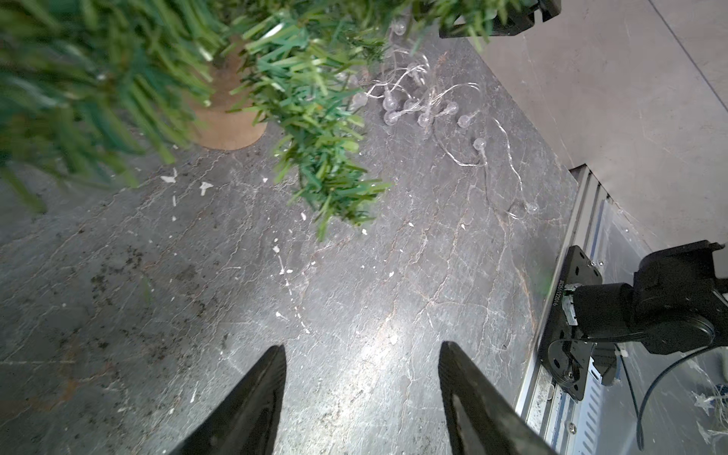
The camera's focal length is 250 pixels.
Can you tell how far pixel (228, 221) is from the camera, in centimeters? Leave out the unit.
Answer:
20.5
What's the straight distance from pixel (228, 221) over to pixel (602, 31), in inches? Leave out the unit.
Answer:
23.9
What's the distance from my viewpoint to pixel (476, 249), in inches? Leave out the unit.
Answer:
12.4
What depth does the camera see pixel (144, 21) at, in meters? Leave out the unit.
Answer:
0.073
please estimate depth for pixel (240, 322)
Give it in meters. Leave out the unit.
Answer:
0.188
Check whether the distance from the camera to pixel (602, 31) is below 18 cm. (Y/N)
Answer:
N
